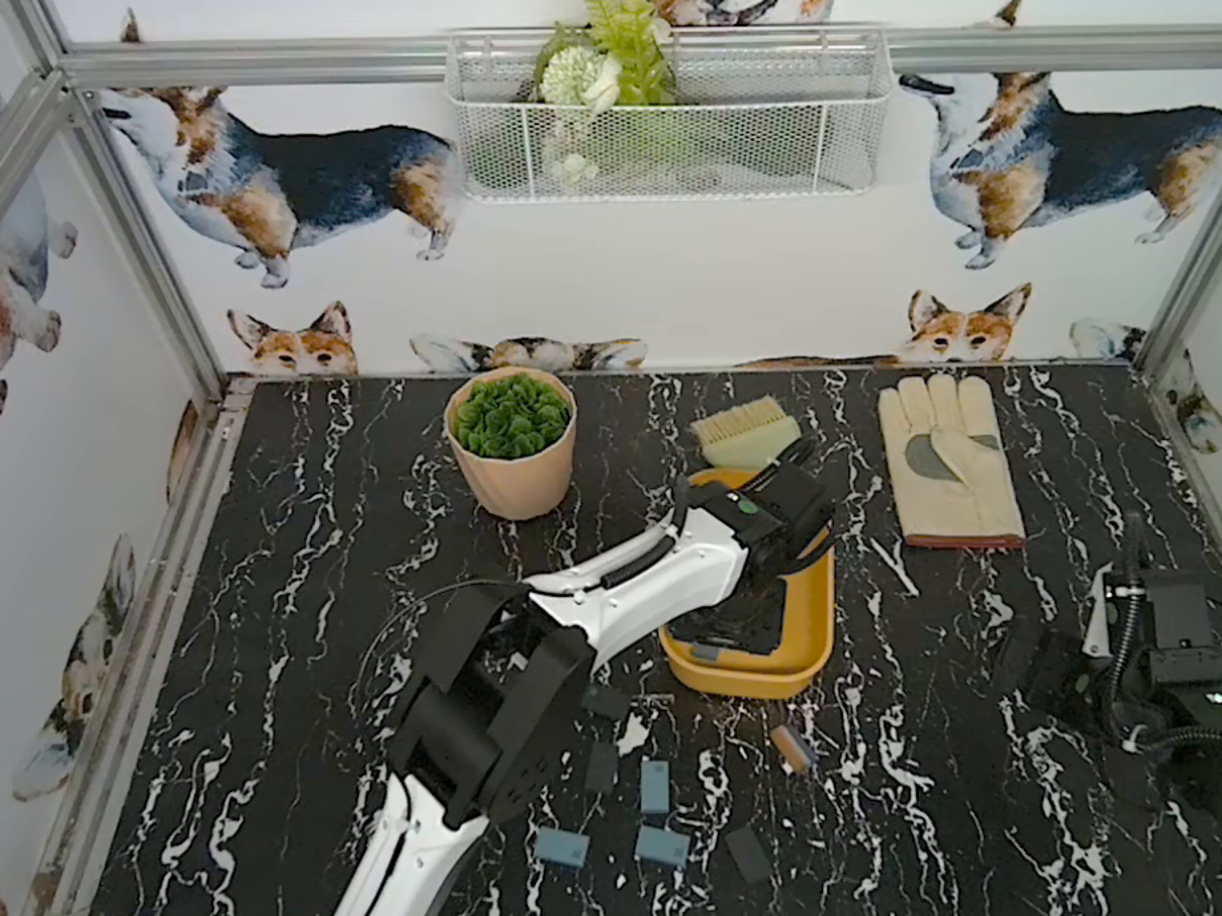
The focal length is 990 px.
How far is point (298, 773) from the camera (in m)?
0.916
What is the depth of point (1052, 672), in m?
0.783
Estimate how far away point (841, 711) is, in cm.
95.0
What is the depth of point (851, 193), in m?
0.935
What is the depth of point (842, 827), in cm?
88.2
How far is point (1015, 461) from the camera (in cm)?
114.8
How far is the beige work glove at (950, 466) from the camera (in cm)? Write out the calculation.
Endpoints: (895, 476), (1004, 455)
Physical size ≈ 12.9 cm
Size in the image = √((1004 - 895)² + (476 - 455)²) = 111 px
Depth = focal length · physical size / size in the image = 990 · 12.9 / 111 = 115.1 cm
